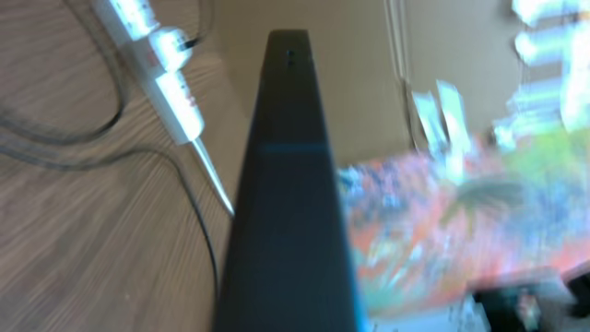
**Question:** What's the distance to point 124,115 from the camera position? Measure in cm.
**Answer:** ~34.7 centimeters

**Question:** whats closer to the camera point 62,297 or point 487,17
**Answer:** point 62,297

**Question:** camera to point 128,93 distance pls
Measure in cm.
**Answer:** ~36.5 centimeters

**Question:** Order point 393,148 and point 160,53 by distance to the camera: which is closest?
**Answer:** point 160,53

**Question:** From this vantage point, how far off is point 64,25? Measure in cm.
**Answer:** ~29.5 centimeters

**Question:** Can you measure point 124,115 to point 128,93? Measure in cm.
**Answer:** ~3.5 centimeters

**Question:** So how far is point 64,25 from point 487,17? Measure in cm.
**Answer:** ~86.2 centimeters

